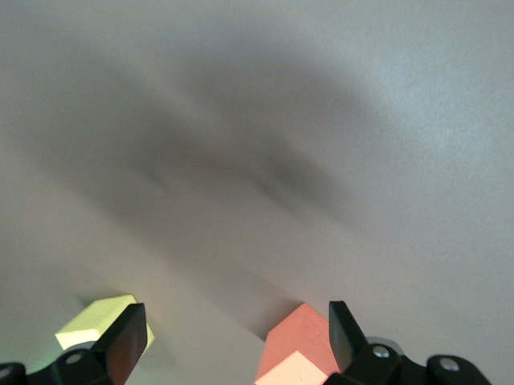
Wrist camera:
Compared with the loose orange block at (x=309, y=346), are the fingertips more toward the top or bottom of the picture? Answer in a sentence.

The fingertips are nearer the top of the picture than the loose orange block at (x=309, y=346).

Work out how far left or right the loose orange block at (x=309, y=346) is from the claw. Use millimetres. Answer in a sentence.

The TCP must translate sideways to align with the loose orange block at (x=309, y=346), by 55mm right.

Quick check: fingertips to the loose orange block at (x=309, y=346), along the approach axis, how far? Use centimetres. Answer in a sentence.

The remaining forward travel before the fingers are even with the loose orange block at (x=309, y=346) is 9.3cm.

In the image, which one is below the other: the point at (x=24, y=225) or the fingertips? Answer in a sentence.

The fingertips appear below the point at (x=24, y=225) in the image.

